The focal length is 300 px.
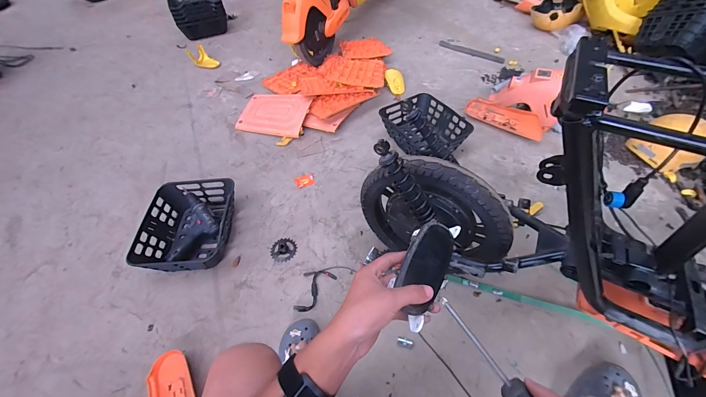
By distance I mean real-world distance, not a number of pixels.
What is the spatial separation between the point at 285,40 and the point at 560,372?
70.50 inches

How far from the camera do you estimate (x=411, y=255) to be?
38.6 cm

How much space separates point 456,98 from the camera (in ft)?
5.034

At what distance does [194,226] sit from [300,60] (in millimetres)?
1305

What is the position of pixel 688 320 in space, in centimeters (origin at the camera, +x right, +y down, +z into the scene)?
(59.1, 21.6, 52.4)

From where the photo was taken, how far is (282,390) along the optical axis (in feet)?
0.976

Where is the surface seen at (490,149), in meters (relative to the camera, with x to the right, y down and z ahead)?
(0.601, -0.215, 1.303)

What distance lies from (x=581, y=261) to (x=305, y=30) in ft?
5.295

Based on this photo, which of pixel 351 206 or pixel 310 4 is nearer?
pixel 351 206

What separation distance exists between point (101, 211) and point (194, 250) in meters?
0.424

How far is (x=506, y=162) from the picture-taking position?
1.243 m

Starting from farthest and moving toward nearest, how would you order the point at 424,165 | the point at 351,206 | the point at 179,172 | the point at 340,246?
the point at 179,172 → the point at 351,206 → the point at 340,246 → the point at 424,165

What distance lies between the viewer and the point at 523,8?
2244 mm

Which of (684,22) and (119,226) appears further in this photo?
(684,22)

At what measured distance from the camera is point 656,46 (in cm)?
152.2

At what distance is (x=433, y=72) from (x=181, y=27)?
1.803 metres

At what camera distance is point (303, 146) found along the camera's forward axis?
53.09 inches

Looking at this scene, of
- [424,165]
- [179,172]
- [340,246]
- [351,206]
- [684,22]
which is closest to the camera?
[424,165]

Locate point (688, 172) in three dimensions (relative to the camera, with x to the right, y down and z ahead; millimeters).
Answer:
(1319, -103, 1169)

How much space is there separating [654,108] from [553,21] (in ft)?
3.054

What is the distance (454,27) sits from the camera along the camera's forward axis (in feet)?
7.022

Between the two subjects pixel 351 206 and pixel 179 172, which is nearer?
pixel 351 206

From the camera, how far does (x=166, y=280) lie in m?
0.930
